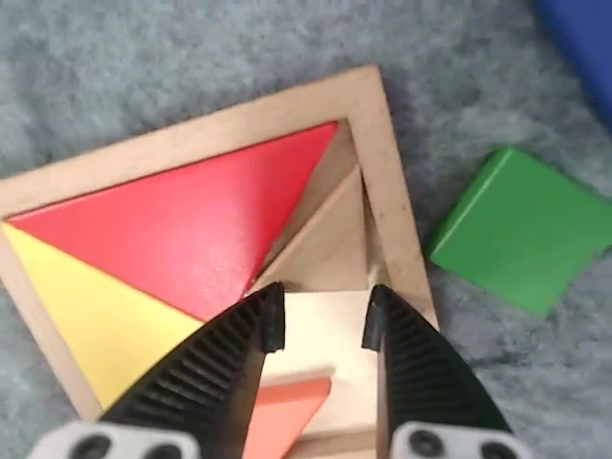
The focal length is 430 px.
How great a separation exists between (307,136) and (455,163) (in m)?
0.040

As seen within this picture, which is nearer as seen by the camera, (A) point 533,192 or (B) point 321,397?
(A) point 533,192

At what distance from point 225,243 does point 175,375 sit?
43 mm

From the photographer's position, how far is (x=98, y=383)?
0.480 ft

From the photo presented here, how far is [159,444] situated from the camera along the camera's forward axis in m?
0.071

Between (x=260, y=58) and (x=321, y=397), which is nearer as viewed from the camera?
(x=260, y=58)

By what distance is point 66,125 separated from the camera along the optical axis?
128 mm

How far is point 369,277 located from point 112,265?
7.6cm

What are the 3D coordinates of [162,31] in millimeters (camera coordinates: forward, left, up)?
(114, 36, 51)

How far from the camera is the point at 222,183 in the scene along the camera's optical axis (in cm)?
11.6

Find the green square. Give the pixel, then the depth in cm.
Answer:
(516, 230), 11.3 cm

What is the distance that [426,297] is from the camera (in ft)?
0.408

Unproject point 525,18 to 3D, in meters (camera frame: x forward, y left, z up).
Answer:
(0.101, -0.052, 0.048)

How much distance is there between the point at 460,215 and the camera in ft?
0.376

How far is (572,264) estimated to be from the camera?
11.4 centimetres

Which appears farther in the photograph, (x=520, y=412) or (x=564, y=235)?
(x=520, y=412)

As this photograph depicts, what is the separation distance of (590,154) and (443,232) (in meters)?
0.041

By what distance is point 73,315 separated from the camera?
13.6 centimetres
